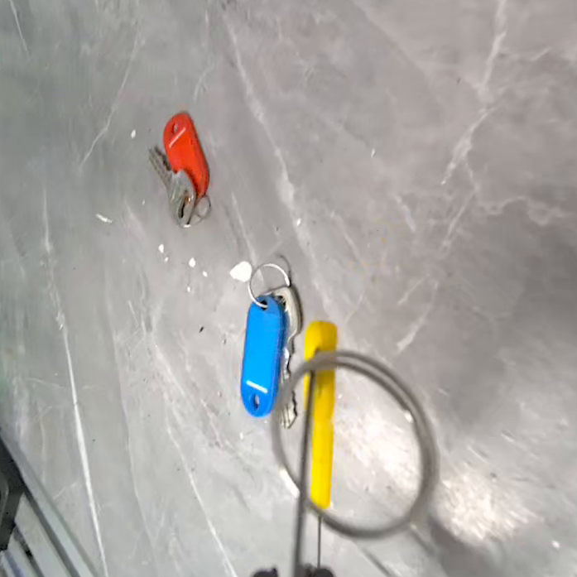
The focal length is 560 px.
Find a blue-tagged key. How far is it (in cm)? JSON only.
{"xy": [264, 319], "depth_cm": 23.2}
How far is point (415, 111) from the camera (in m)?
0.196
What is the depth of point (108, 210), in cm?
32.7
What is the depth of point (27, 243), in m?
0.401
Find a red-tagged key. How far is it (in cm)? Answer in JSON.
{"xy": [181, 146], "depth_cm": 28.0}
